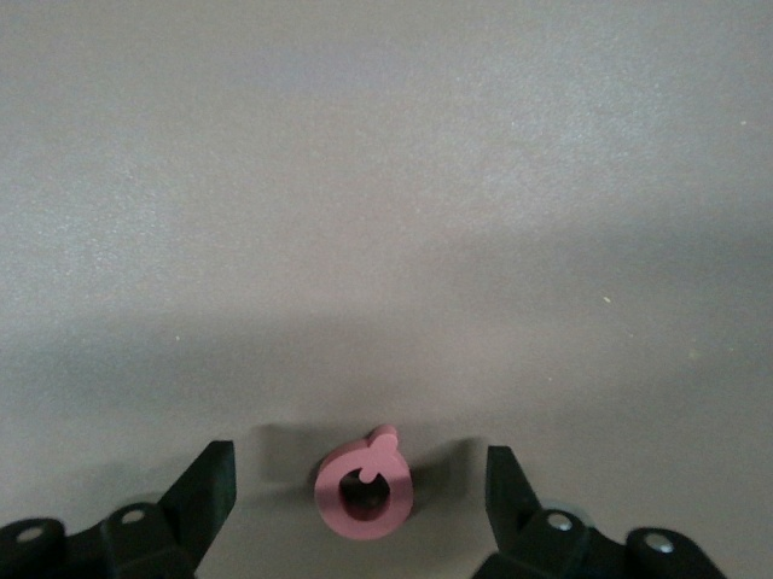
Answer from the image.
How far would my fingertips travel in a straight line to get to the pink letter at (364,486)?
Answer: Looks like 5 mm.
